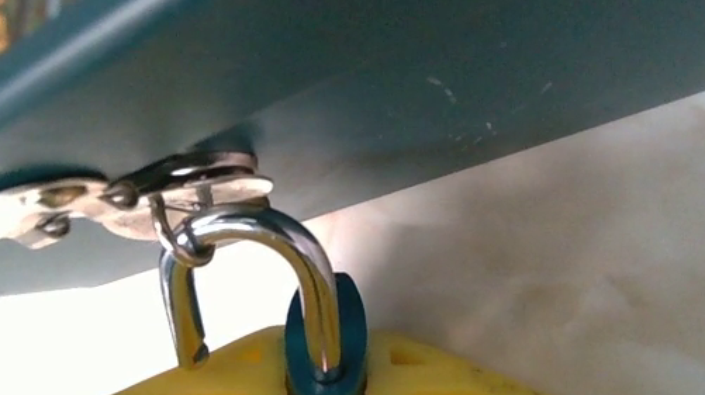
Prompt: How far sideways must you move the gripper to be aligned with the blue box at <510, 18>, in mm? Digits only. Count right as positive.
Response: 16

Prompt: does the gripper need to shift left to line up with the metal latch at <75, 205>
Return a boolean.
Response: true

